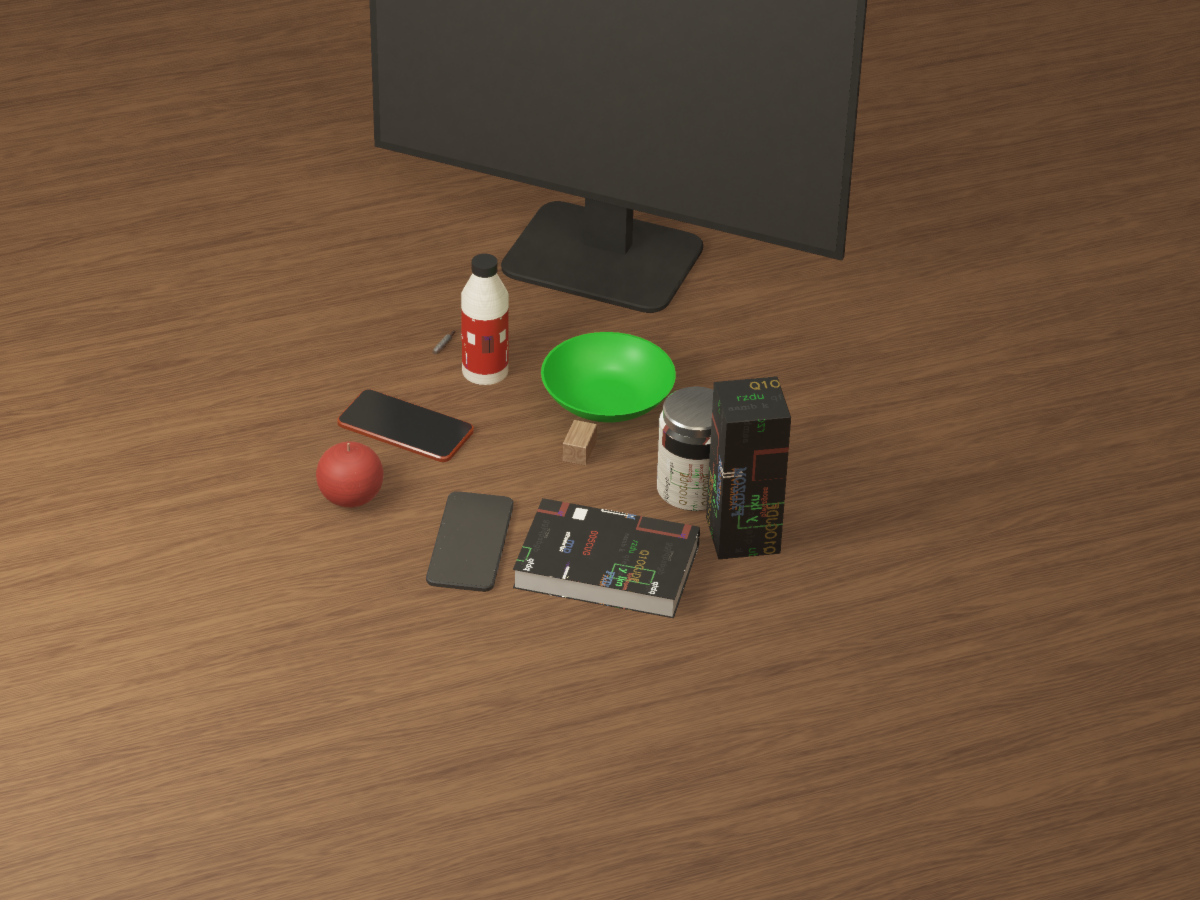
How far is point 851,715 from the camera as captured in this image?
3083 mm

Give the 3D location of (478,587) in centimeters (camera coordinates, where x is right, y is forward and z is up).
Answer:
(-13.2, 321.3, -14.9)

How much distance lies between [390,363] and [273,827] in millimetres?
753

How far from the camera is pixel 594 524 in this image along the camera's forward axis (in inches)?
128.52

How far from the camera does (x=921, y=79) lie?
402.5cm

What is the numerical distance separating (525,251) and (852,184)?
1.488 ft

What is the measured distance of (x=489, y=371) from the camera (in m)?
3.483

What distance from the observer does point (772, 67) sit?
11.219 ft

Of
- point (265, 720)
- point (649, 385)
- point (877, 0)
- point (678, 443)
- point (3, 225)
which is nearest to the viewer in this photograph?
point (265, 720)

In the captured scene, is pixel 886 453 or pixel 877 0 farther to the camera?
pixel 877 0

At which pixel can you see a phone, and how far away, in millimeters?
(470, 541), 3268 millimeters

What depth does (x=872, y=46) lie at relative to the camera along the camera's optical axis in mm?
4087

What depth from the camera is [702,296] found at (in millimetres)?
3637

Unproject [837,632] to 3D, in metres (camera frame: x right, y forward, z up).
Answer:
(0.255, 3.180, -0.196)

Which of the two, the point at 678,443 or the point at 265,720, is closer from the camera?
the point at 265,720

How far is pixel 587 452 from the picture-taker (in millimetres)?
3379

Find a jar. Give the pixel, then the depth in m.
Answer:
(685, 448), 3.265 m

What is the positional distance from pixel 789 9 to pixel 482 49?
40.8cm

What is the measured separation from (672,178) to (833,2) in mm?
342
